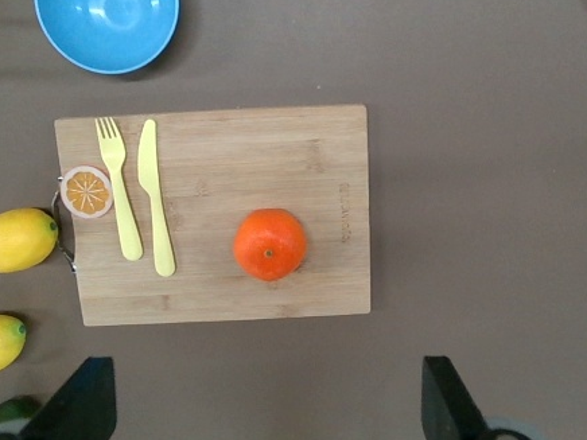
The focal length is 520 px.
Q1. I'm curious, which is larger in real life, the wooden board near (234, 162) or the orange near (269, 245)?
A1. wooden board

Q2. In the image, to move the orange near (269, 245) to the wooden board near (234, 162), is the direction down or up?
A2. up

